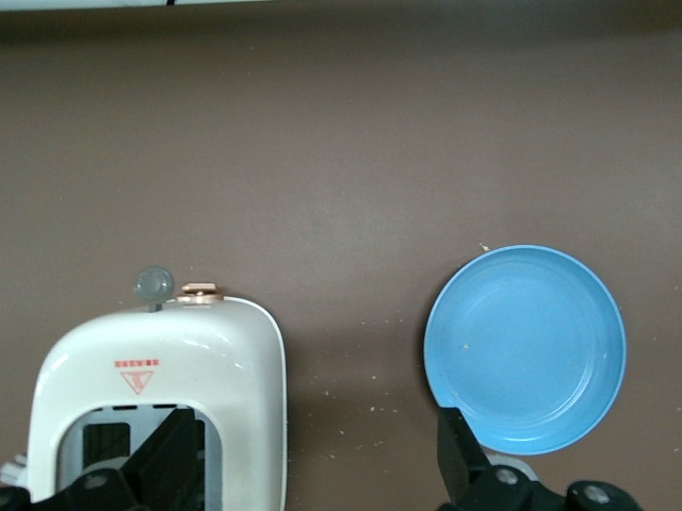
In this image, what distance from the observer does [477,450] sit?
4.64 inches

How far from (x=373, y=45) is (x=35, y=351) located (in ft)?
1.433

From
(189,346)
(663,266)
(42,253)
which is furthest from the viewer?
(663,266)

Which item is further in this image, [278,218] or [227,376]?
[278,218]

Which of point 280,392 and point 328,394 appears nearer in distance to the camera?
point 280,392

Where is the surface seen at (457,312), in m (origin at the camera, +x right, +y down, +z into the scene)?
(0.109, 0.050, 0.397)

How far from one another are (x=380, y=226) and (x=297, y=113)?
0.454 feet

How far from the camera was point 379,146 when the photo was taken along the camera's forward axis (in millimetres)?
411

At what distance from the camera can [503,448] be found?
0.386 metres

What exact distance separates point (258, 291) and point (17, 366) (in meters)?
0.227

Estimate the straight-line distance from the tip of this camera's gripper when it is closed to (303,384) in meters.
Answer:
0.237

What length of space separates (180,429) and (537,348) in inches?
14.40

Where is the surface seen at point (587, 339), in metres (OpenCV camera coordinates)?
(0.241, 0.078, 0.406)

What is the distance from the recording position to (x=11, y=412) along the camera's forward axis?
1.216ft

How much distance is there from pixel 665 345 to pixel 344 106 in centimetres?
41.3

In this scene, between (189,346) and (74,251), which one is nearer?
(189,346)

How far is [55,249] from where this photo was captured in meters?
0.381

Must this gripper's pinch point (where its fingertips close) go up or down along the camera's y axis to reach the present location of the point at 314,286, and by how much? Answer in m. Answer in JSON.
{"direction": "up", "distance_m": 0.037}

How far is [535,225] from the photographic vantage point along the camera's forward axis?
1.380 ft

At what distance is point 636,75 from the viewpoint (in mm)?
439

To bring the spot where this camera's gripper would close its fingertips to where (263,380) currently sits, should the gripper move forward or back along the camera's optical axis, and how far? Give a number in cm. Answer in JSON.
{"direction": "forward", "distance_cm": 9.2}

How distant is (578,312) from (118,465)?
40.4 centimetres

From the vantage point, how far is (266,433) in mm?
248

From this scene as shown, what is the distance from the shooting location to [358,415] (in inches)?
15.57

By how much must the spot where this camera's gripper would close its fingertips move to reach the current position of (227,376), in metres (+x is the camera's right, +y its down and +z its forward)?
(-0.056, 0.004, 0.069)

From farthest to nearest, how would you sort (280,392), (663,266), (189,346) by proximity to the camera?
(663,266), (280,392), (189,346)

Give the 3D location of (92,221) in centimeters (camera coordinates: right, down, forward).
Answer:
(-23.7, -3.6, 38.5)
